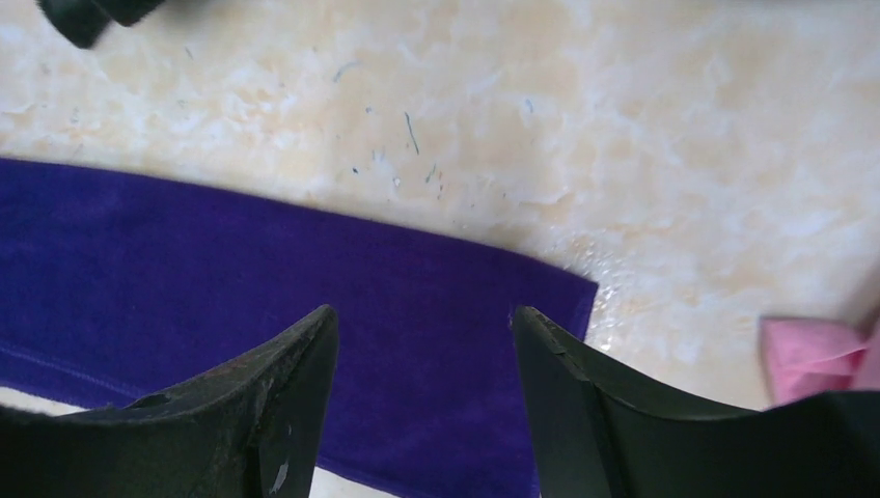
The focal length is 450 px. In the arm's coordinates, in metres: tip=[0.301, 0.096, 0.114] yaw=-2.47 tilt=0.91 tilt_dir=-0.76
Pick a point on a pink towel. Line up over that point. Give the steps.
Pink towel: pixel (820, 357)
Spot straight below the gripper: (464, 295)
Offset right in the picture ≈ 0.167 m
Offset up in the picture ≈ -0.026 m
Picture right, in the arm's axes = (cos(yaw), sin(yaw)) = (cos(-2.47), sin(-2.47)) = (-0.783, -0.622)
Picture up, in the arm's axes = (-sin(yaw), cos(yaw)) = (0.622, -0.783)
Move = offset right · picture right + offset up · picture up = 0.167 · (-0.783, -0.622) + (-0.026) · (0.622, -0.783) = (-0.147, -0.084) m
Goal = tip + move = (0.301, 0.096) + (-0.147, -0.084) = (0.154, 0.012) m
Distance to move = √((-0.147)² + (-0.084)²) = 0.169 m
Already lined up (within 0.02 m)? 0.169 ≥ 0.02, so no
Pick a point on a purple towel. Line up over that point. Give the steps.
Purple towel: pixel (160, 270)
Spot straight below the gripper: (464, 295)
Offset right in the picture ≈ -0.192 m
Offset up in the picture ≈ 0.013 m
Picture right, in the arm's axes = (cos(yaw), sin(yaw)) = (cos(-2.47), sin(-2.47)) = (-0.783, -0.622)
Picture up, in the arm's axes = (-sin(yaw), cos(yaw)) = (0.622, -0.783)
Move = offset right · picture right + offset up · picture up = -0.192 · (-0.783, -0.622) + 0.013 · (0.622, -0.783) = (0.158, 0.109) m
Goal = tip + move = (0.301, 0.096) + (0.158, 0.109) = (0.459, 0.205) m
Distance to move = √(0.158² + 0.109²) = 0.192 m
Already lined up (within 0.02 m)? 0.192 ≥ 0.02, so no
